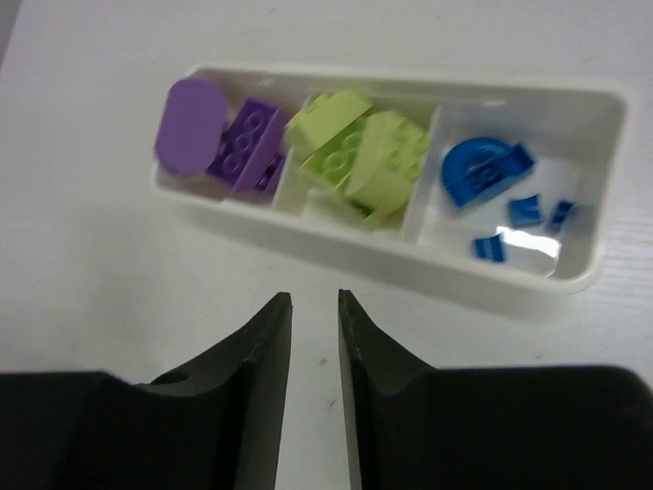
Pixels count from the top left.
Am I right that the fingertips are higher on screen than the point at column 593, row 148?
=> no
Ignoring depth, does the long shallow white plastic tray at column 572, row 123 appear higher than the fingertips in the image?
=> yes
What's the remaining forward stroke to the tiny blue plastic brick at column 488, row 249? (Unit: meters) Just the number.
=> 0.065
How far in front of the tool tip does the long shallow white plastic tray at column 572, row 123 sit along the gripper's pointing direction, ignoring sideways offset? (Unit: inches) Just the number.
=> 3.8
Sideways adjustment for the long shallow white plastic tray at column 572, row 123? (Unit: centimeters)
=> right 12.9
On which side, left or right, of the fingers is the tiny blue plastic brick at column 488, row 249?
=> right
